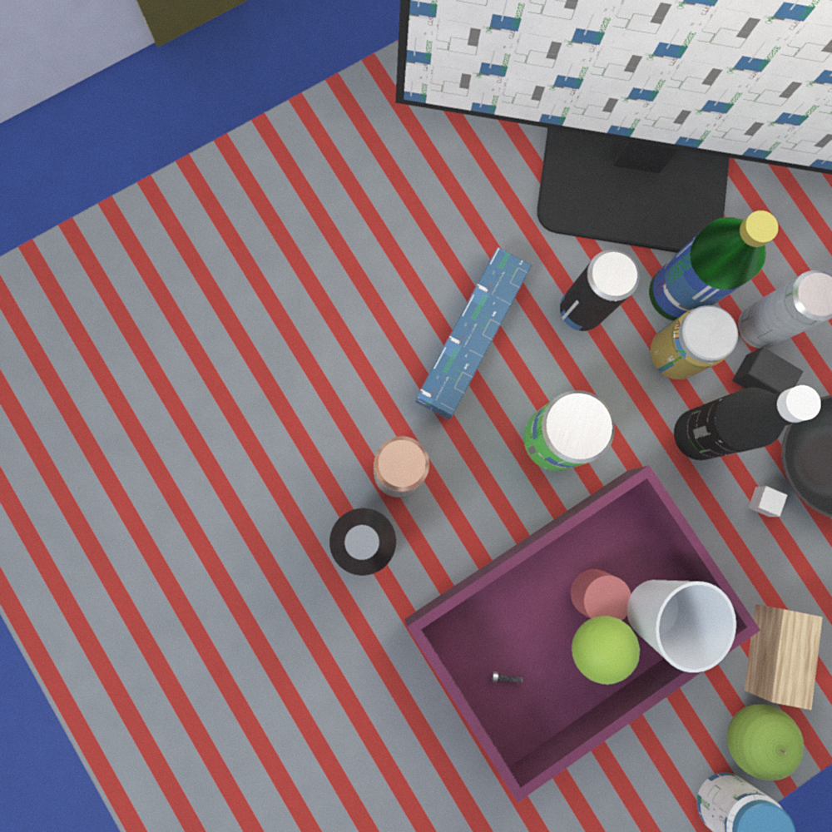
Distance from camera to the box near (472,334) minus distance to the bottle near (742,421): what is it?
0.13 metres.
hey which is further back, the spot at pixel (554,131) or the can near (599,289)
The spot at pixel (554,131).
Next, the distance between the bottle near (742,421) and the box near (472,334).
0.29 metres.
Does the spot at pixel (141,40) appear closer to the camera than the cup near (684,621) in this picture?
No.
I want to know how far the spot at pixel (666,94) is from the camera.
0.79 metres.
